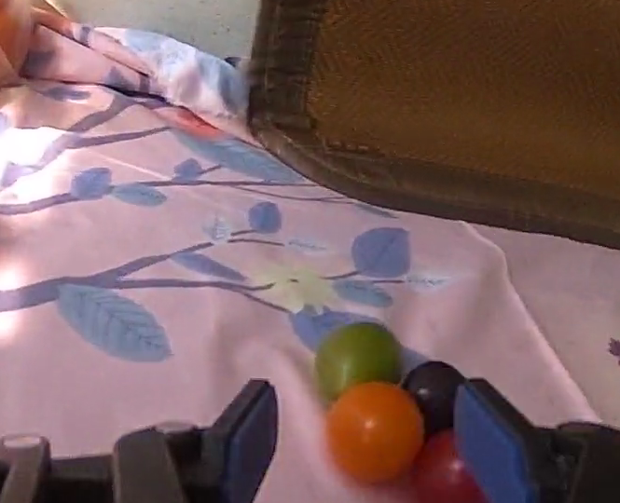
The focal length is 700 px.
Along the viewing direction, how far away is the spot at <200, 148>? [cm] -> 35.1 centimetres
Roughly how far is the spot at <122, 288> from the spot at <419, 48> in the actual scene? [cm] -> 25.3 centimetres
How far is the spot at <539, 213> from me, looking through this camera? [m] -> 0.404 metres
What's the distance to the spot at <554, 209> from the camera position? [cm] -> 41.6 centimetres
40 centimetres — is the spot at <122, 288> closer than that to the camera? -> Yep
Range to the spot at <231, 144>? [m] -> 0.366 metres
